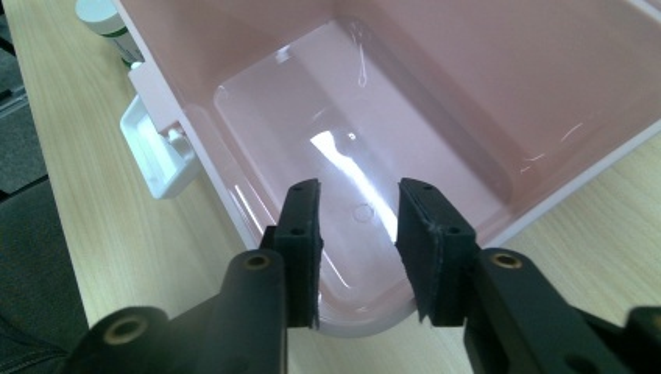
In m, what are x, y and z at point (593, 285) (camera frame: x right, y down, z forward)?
(0.159, 0.060, 0.204)

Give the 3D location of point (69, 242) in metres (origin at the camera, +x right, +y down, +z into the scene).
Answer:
(-0.190, 0.041, 0.245)

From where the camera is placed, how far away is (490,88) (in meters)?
0.226

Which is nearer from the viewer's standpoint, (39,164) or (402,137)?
(402,137)

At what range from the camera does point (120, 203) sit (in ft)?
0.827

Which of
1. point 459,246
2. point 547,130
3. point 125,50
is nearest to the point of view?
point 459,246

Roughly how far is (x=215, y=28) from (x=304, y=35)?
77 millimetres

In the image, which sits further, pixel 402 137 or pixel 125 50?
pixel 125 50

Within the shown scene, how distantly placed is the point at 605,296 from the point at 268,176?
0.226m

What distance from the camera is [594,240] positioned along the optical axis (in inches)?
8.34

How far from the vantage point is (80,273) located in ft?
0.773

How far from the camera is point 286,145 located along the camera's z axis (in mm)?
252

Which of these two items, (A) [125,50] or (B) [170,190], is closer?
(B) [170,190]

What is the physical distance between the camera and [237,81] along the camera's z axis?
276 mm

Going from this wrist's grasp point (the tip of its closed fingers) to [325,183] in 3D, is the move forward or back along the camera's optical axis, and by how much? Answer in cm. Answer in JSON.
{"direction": "forward", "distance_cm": 12.6}

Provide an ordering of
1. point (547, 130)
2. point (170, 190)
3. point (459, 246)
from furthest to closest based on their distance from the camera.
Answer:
point (547, 130) → point (170, 190) → point (459, 246)

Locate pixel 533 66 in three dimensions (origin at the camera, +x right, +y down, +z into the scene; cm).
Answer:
(11.7, -6.9, 19.4)

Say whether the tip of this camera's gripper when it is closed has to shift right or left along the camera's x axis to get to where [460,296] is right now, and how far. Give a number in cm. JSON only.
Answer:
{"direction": "right", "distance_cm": 2.1}

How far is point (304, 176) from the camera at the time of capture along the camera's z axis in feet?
0.794

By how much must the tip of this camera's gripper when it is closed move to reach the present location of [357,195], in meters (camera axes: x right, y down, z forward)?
(0.010, 0.000, 0.120)

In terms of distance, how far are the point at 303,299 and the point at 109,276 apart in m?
0.216

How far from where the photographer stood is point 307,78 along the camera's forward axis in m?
0.269

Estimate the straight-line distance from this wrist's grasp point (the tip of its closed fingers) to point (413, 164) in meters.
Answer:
0.135

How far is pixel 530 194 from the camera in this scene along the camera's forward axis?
8.49 inches

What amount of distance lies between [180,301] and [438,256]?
202 millimetres

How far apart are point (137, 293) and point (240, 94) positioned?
16.4 centimetres

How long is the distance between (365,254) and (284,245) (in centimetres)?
15.0
